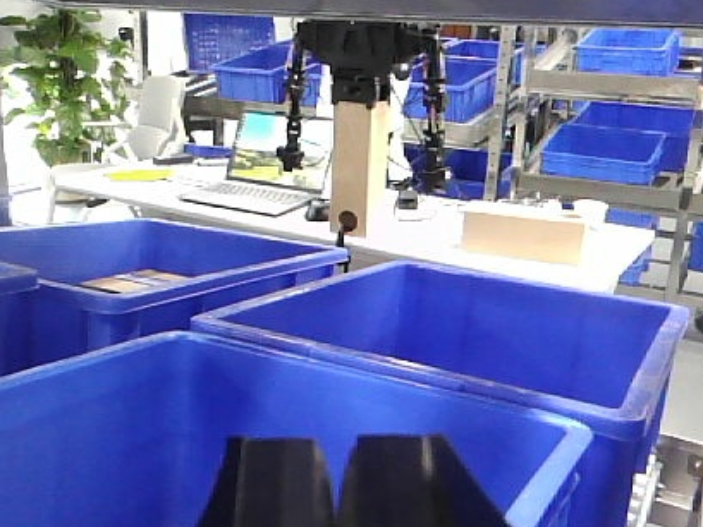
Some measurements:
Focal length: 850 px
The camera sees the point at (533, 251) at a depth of one thousand six hundred fifty-eight millimetres.
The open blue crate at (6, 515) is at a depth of four hundred ninety-two millimetres.
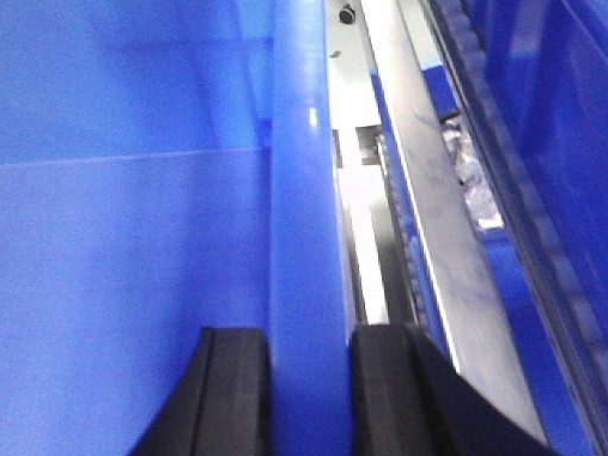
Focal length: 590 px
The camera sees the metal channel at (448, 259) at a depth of three hundred sixty-one millimetres.
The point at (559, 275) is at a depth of three hundred eighty-five millimetres.
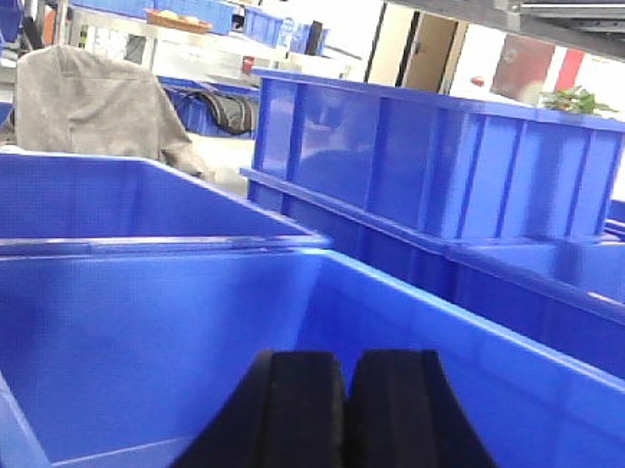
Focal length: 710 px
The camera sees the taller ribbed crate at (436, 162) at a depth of seven hundred seventy-one millimetres.
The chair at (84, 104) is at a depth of one thousand nine hundred forty-seven millimetres.
